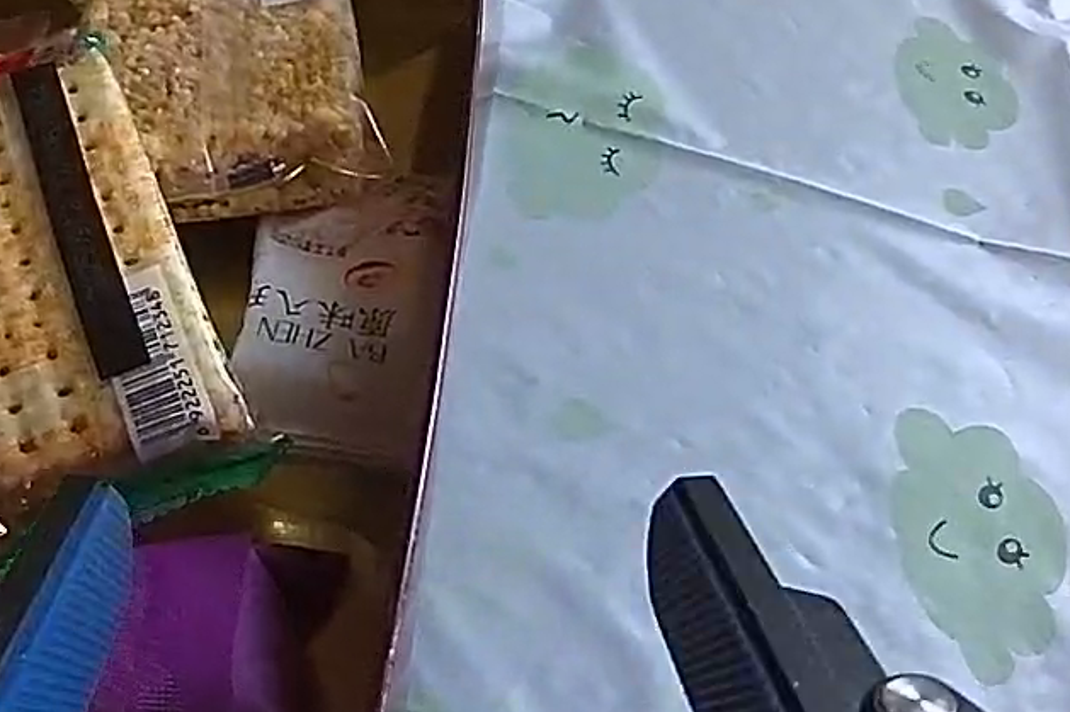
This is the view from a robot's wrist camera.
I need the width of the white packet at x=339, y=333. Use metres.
0.038 metres
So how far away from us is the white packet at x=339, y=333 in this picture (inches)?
8.1 inches
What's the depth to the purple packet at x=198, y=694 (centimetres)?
14.1 centimetres
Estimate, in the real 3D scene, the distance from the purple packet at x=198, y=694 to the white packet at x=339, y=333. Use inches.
3.2 inches
